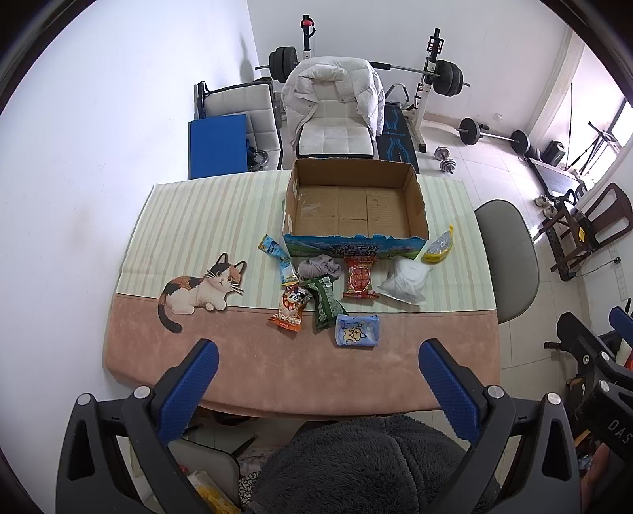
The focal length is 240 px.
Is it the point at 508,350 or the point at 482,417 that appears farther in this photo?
the point at 508,350

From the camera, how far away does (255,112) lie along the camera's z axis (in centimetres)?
105.7

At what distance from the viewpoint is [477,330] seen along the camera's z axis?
20.97 inches

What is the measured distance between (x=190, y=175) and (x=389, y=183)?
37.78 inches

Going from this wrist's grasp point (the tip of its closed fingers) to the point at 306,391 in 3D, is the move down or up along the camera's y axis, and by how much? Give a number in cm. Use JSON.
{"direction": "down", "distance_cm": 24.0}

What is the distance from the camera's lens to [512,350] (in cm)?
113.0

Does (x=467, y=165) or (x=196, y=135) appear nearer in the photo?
(x=196, y=135)

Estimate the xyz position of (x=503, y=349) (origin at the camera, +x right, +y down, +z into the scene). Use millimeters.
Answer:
(1152, 514, 1138)

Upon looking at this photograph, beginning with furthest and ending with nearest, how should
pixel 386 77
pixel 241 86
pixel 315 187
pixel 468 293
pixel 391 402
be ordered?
pixel 386 77, pixel 241 86, pixel 315 187, pixel 468 293, pixel 391 402

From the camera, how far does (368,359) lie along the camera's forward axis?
51.9 cm

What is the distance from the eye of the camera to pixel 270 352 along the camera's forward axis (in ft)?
1.740

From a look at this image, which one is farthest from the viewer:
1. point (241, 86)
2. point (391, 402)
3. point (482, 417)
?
point (241, 86)

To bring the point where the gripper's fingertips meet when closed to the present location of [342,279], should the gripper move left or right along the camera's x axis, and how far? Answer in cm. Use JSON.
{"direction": "right", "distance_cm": 5.8}

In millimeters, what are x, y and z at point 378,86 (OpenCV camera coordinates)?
(358, -1097, 1147)

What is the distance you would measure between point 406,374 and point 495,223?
1.735 feet

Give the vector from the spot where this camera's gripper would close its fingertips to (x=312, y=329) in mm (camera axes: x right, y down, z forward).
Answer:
(-16, 109, 421)

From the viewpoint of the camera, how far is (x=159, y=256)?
0.645m

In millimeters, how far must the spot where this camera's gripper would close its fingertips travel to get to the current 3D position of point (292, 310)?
418

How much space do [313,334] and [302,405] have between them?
17.0 centimetres

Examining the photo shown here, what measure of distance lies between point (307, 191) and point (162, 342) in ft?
1.983

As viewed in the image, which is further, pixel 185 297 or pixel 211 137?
pixel 211 137

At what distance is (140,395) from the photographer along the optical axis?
0.066 meters

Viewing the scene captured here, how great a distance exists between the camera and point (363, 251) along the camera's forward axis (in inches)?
22.81

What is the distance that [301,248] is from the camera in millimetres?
576

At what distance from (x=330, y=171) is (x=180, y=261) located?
0.513m

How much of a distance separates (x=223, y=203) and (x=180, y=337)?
42.9 cm

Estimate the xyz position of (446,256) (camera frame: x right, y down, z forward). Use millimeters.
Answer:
(360, -30, 622)
